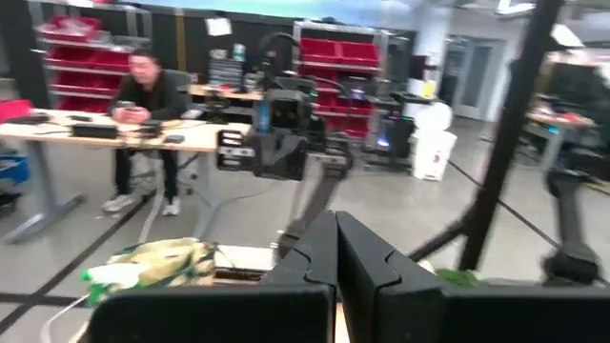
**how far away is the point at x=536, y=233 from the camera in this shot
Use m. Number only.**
2.855

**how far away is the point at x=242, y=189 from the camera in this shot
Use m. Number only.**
3.265

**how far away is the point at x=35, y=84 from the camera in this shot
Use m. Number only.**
4.309

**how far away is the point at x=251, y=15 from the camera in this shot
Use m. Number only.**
4.457

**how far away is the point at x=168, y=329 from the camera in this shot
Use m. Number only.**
0.036

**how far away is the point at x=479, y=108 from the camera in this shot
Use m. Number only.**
5.529

